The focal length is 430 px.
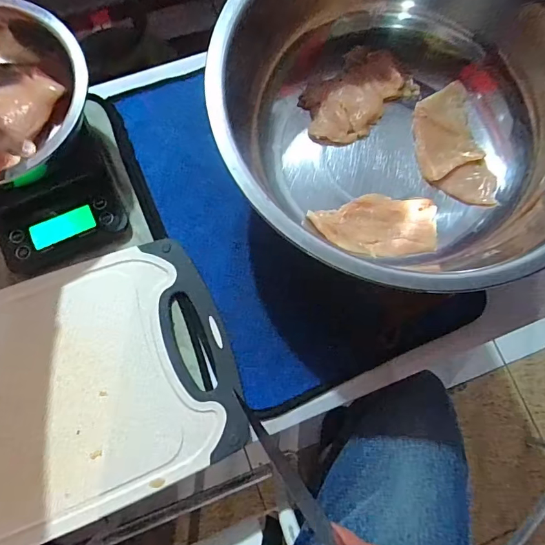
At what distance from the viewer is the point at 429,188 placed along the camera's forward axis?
477 millimetres

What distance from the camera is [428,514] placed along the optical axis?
0.402 meters

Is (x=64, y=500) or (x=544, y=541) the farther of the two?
(x=544, y=541)

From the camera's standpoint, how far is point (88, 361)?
0.418m

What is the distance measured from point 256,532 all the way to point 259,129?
0.449 meters

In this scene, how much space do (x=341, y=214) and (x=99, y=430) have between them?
1.062 ft

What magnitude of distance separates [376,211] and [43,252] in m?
0.354

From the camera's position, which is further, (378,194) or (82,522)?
(378,194)

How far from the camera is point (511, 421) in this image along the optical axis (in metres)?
0.891

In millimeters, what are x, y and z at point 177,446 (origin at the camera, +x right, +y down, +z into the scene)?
(-90, 165, 404)

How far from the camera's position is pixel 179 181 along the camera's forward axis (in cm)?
47.2

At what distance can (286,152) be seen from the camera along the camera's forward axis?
0.482m

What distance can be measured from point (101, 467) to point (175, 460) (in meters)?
0.069

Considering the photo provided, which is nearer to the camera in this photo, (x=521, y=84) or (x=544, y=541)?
(x=521, y=84)

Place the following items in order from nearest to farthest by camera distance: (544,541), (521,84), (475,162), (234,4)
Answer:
(234,4)
(521,84)
(475,162)
(544,541)

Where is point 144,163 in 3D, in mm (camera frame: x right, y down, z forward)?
(-143, -121, 476)

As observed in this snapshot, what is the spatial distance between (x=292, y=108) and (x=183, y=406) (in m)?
0.344

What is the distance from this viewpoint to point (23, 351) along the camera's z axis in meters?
0.420

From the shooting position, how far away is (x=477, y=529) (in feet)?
2.911

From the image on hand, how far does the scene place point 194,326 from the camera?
43.3cm

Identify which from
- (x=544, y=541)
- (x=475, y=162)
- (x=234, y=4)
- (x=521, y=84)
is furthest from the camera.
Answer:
(x=544, y=541)

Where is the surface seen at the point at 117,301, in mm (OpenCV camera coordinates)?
(-156, 30, 432)

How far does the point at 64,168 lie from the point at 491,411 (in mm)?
932
